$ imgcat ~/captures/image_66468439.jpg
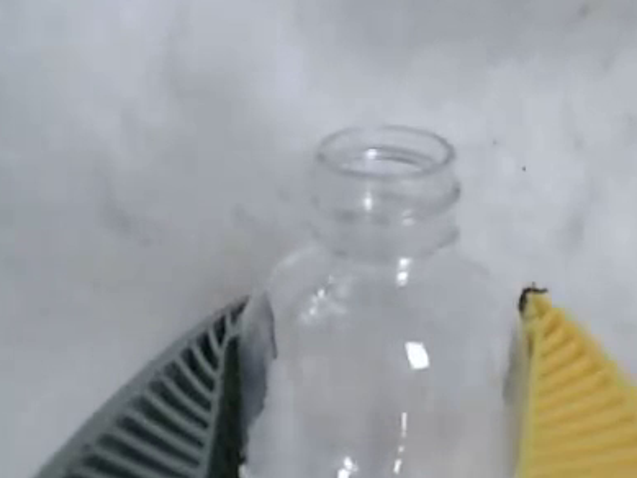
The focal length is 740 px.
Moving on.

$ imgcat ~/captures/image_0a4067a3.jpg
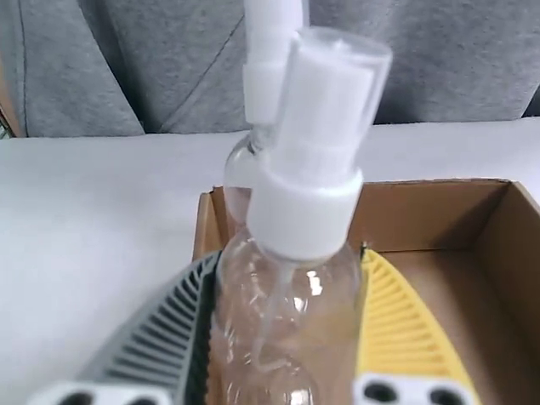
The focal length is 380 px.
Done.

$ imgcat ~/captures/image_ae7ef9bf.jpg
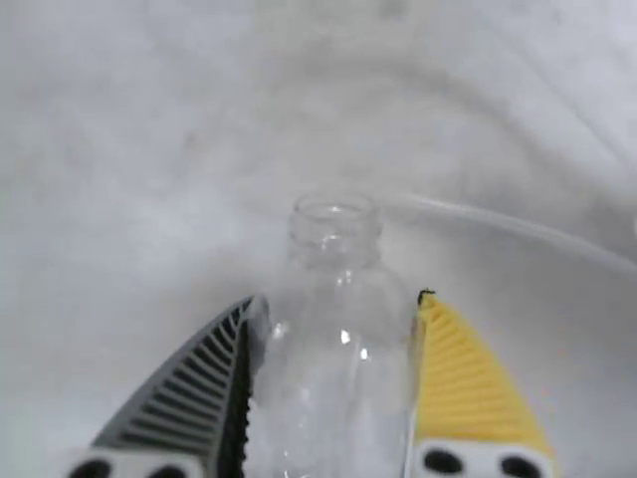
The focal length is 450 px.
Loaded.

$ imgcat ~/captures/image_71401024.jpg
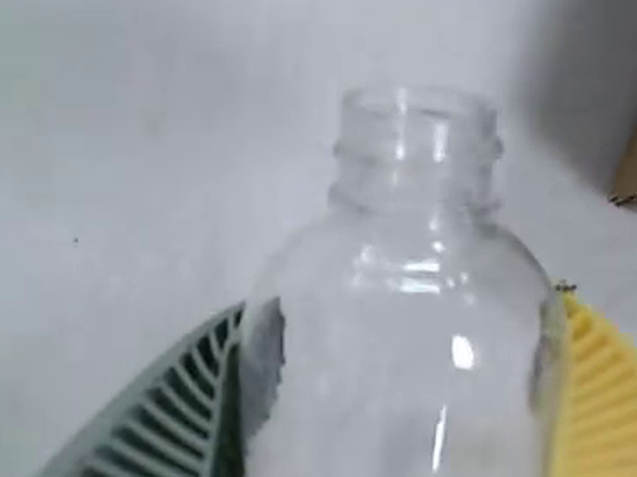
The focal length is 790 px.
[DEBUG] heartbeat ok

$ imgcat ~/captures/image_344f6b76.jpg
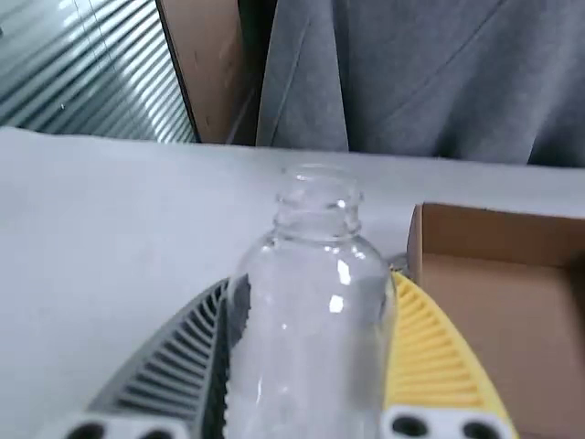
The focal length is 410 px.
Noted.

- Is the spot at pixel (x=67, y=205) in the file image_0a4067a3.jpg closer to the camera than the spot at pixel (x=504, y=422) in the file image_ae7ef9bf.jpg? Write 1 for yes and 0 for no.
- 0
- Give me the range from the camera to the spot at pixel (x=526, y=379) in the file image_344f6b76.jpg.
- 27.9 cm
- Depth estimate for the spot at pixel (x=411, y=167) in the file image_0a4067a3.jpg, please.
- 40.2 cm
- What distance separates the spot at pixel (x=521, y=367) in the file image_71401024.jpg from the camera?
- 10.5 cm
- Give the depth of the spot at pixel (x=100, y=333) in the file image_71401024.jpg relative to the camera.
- 22.7 cm
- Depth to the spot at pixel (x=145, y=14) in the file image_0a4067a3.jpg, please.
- 34.1 cm
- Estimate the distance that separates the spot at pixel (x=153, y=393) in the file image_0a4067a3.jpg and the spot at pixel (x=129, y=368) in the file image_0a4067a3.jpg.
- 1.0 cm
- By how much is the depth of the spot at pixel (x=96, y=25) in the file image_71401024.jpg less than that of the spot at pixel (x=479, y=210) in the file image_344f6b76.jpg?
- 9.7 cm
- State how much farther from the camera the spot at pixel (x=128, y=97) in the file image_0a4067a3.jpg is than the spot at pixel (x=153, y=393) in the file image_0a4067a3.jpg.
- 33.5 cm
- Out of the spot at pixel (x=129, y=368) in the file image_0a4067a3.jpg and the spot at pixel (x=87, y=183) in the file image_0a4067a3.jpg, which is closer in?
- the spot at pixel (x=129, y=368) in the file image_0a4067a3.jpg
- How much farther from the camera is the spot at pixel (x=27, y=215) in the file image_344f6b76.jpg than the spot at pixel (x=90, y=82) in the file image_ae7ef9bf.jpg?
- 33.3 cm
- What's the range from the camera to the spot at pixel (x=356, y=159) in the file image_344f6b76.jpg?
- 47.0 cm
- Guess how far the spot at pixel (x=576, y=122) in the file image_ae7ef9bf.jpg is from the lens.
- 10.9 cm
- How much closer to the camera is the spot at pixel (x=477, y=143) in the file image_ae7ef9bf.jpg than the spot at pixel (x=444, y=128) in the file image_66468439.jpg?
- 3.4 cm
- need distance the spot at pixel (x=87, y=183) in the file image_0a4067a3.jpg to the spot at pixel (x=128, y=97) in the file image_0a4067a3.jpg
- 10.7 cm
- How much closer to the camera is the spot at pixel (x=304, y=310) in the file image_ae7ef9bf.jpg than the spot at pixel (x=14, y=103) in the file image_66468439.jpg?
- 2.8 cm
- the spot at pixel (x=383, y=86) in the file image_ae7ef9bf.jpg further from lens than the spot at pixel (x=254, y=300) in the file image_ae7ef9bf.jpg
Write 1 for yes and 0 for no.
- 0
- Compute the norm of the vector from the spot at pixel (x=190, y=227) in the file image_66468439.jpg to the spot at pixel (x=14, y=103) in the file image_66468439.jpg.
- 4.7 cm
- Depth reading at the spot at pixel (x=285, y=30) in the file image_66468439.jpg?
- 14.9 cm
